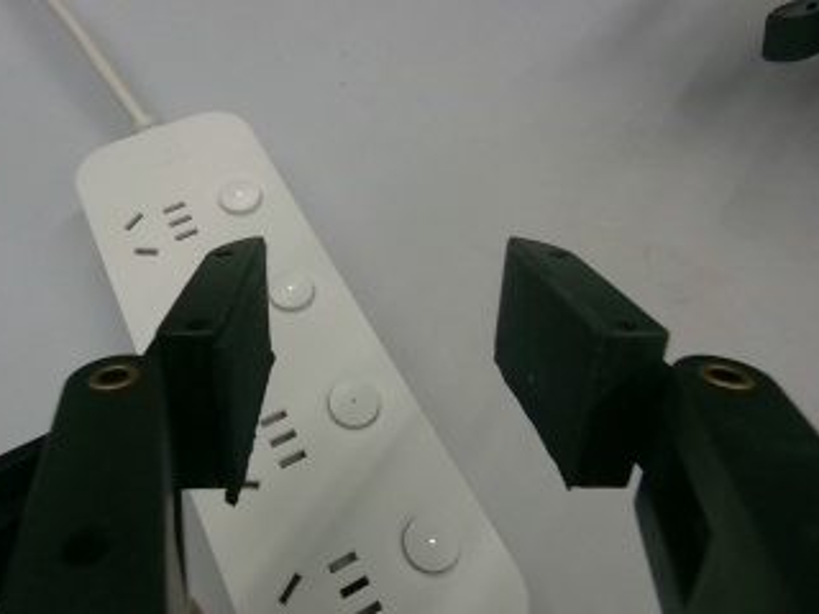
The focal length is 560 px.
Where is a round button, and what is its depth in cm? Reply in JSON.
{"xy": [354, 395], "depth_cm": 16.1}
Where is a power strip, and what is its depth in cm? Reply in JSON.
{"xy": [354, 533], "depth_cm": 14.4}
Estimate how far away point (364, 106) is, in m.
0.265
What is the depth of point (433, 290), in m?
0.216
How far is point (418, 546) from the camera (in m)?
0.142
